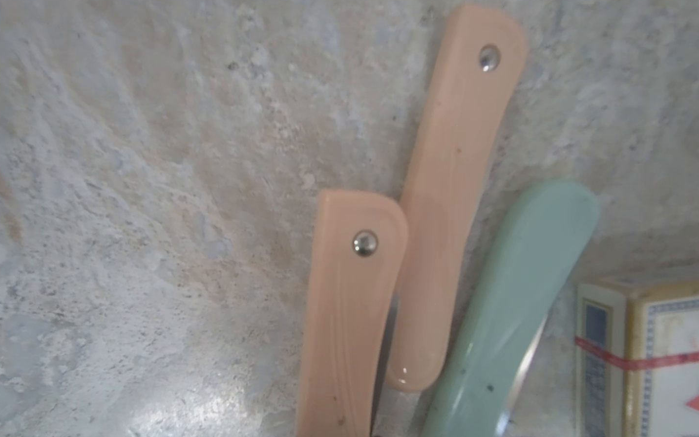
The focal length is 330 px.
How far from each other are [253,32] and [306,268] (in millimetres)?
65

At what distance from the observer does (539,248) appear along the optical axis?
0.328ft

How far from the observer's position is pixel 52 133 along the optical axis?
0.10 m

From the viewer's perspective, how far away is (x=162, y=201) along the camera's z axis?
9.8cm

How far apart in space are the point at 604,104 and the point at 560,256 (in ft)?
0.15

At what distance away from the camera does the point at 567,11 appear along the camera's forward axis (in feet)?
0.35

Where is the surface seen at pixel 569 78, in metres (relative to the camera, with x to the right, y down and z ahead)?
(0.064, -0.037, 0.107)

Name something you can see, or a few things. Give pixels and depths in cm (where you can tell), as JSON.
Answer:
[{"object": "marbled table", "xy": [75, 208], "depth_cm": 9.6}, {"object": "teal knife", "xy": [506, 334], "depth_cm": 10.0}, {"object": "peach-pink fruit knife", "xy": [344, 340]}]

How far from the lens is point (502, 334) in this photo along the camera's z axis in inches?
3.92

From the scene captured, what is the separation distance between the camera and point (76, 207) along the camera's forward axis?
96 mm

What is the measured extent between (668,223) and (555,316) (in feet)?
0.14

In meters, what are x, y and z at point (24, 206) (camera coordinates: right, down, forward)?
(-0.100, -0.004, 0.095)

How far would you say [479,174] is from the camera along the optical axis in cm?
9.7

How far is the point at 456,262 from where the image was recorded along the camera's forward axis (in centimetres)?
9.6

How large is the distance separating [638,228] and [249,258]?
12.2cm
